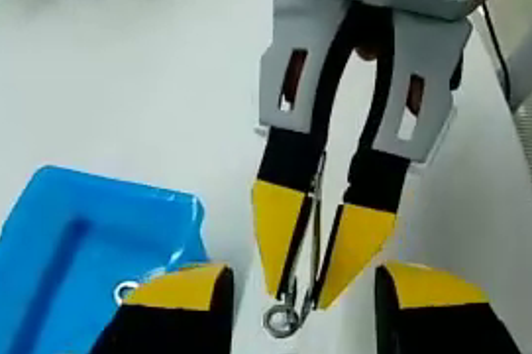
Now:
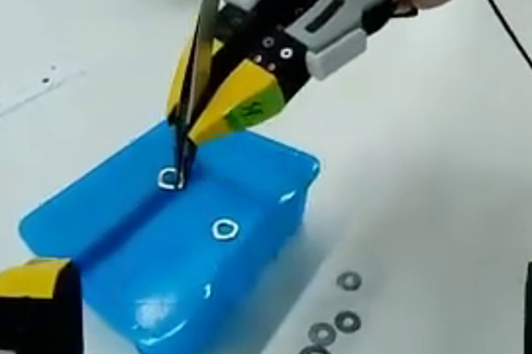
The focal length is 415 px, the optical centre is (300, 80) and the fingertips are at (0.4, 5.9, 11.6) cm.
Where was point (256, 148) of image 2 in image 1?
[129, 196]
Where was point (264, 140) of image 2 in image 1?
[134, 186]
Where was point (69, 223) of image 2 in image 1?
out of view
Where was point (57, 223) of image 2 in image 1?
out of view
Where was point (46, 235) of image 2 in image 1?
out of view
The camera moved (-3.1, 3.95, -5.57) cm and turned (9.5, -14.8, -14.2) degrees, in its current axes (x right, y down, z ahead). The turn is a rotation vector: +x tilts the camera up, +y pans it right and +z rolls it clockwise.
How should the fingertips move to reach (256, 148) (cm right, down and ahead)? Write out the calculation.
Same point in image 1: (129, 196)
Lens distortion: noticeable, but triangulation still works here
Corrected for the turn = (129, 196) rotated by (-9.5, 14.8, 14.2) degrees = (208, 229)
Shift in y = 229 - 148 = 81 px
Pixels from centre = 229 - 80 = 149 px
Depth = (focal length * move down - pixels from centre * move ahead) / shift = (415 * 3.95 - 149 * (-5.57)) / 81 = (1639.25 - (-829.93)) / 81 = 2469.18 / 81 = 30.5 cm
Right of the camera = (x - centre x) * depth / focal length = (256 - 300) * 30.5 / 415 = -3.2 cm
Down from the camera = (y - centre y) * depth / focal length = (148 - 80) * 30.5 / 415 = 5.0 cm
From the fingertips = (right, down, depth) - fingertips = (-3.2, 5.0, 30.5) - (0.4, 5.9, 11.6) = (-3.6, -0.9, 18.9) cm
Between the fingers? no
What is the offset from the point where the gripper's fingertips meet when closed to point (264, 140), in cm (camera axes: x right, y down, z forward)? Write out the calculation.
Same point in image 1: (134, 186)
Lens distortion: noticeable, but triangulation still works here
Corrected for the turn = (134, 186) rotated by (-9.5, 14.8, 14.2) degrees = (215, 221)
Shift in y = 221 - 140 = 81 px
Pixels from centre = 221 - 80 = 141 px
Depth = (focal length * move down - pixels from centre * move ahead) / shift = (415 * 3.95 - 141 * (-5.57)) / 81 = (1639.25 - (-785.37)) / 81 = 2424.62 / 81 = 29.9 cm
Right of the camera = (x - centre x) * depth / focal length = (264 - 300) * 29.9 / 415 = -2.6 cm
Down from the camera = (y - centre y) * depth / focal length = (140 - 80) * 29.9 / 415 = 4.3 cm
From the fingertips = (right, down, depth) - fingertips = (-2.6, 4.3, 29.9) - (0.4, 5.9, 11.6) = (-3.0, -1.6, 18.3) cm
Between the fingers? no
